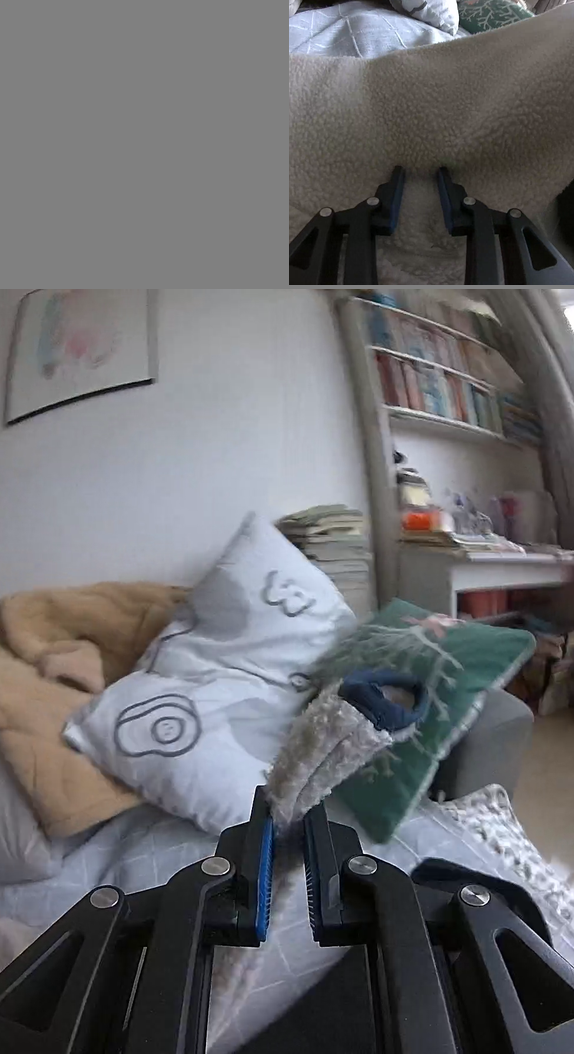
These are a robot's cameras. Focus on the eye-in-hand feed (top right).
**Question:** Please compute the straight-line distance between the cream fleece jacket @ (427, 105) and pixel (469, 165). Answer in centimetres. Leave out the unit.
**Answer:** 5.6

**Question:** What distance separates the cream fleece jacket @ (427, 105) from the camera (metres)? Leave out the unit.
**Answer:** 0.120

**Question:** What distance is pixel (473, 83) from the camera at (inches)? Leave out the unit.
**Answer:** 4.7

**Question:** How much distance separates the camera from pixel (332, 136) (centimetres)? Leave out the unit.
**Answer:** 10.1

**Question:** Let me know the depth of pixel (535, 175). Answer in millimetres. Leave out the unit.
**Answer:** 97

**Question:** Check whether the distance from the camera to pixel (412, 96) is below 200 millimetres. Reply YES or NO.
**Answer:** YES

